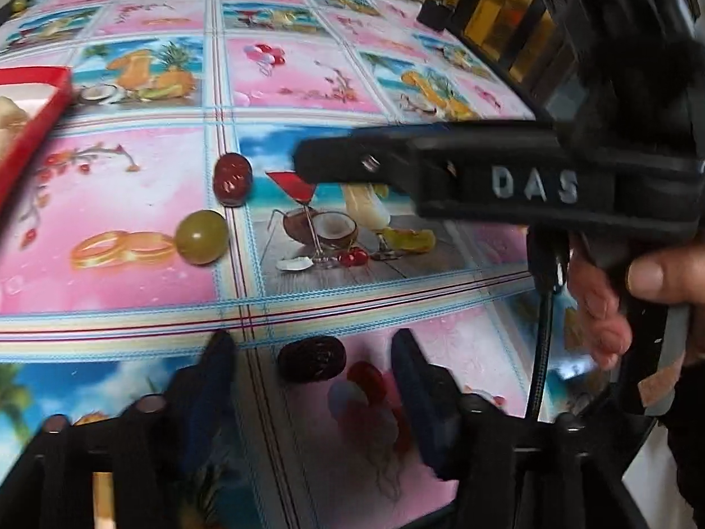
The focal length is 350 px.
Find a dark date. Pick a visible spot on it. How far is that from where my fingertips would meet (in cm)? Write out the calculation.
Where the fingertips would meet: pixel (311, 337), depth ≈ 13.1 cm
Dark date: pixel (311, 358), depth ≈ 13.0 cm
Ahead = object depth − fingertip depth = 13.0 − 13.1 = -0.1 cm
Right of the fingertips ≈ 0.0 cm
Down from the fingertips ≈ 0.9 cm
Straight-line distance = √(ahead² + right² + down²) = √((-0.1)² + 0.0² + 0.9²) = 0.9 cm
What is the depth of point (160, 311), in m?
0.139
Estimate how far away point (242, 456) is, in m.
0.113
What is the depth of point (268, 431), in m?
0.122
